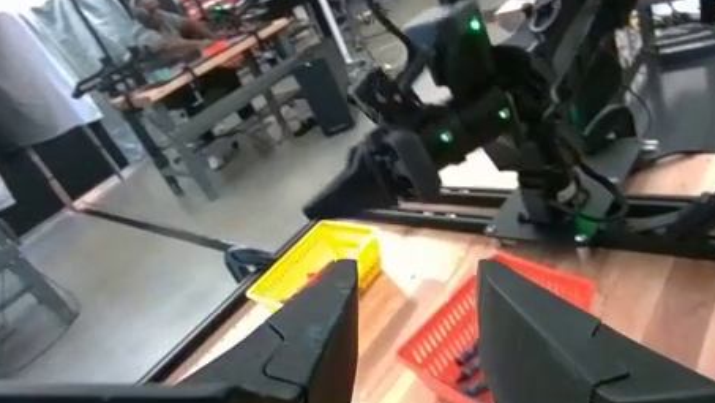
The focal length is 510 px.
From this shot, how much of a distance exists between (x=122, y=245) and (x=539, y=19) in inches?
142.46

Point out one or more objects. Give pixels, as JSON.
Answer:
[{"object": "trays", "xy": [475, 343]}]

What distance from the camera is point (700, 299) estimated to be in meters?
0.434

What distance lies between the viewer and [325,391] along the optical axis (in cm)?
6.6

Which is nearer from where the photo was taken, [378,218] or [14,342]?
[378,218]

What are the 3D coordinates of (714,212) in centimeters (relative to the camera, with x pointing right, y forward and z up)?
(31.2, 43.2, -1.0)

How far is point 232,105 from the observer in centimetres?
355.2

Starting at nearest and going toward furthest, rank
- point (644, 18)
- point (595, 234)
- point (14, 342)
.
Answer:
point (595, 234) < point (644, 18) < point (14, 342)

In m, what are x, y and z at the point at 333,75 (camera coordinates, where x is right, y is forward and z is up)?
(-0.164, 3.615, 0.892)

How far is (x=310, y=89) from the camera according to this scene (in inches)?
145.21

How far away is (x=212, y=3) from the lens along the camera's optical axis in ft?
13.224

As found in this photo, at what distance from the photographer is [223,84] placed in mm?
3633

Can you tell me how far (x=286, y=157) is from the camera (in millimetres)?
3795

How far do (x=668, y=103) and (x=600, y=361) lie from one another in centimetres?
241.2

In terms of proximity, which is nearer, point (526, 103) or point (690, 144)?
point (526, 103)

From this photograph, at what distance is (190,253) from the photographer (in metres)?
3.050

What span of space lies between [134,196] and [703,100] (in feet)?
13.606

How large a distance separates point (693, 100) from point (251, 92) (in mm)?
2663
